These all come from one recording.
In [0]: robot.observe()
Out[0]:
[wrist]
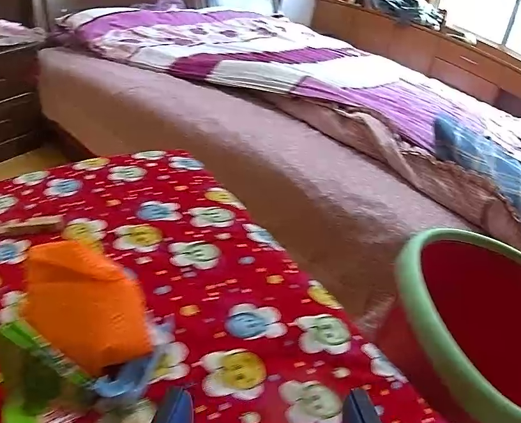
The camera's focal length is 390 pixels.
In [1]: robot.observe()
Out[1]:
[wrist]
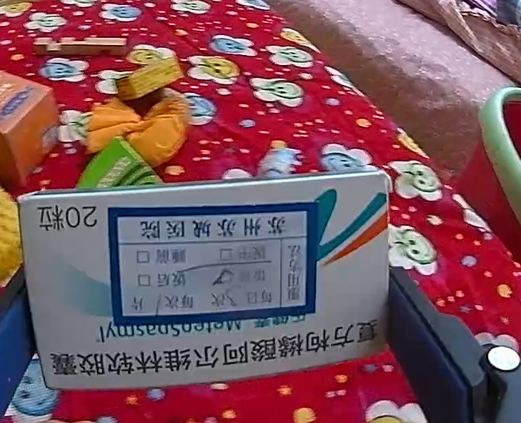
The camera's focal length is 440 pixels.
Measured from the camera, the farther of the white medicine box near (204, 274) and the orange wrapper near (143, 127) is the orange wrapper.
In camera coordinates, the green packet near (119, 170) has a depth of 232 mm.
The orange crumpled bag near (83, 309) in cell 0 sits 199 mm from the camera.
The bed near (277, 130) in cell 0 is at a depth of 906 mm.
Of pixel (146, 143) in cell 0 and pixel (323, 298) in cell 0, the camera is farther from pixel (146, 143) in cell 0.
